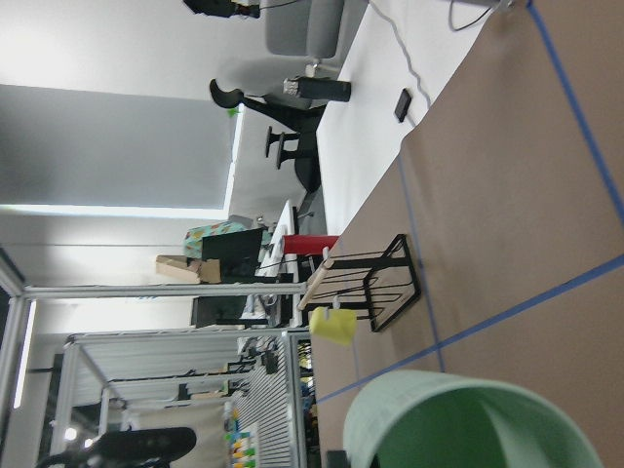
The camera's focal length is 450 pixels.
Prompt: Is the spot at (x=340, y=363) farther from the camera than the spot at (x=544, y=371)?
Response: Yes.

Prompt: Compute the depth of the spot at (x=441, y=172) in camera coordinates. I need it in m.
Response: 0.79 metres.

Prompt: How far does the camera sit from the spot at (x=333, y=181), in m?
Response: 1.69 metres.

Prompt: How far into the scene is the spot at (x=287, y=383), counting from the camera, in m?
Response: 2.09 metres.

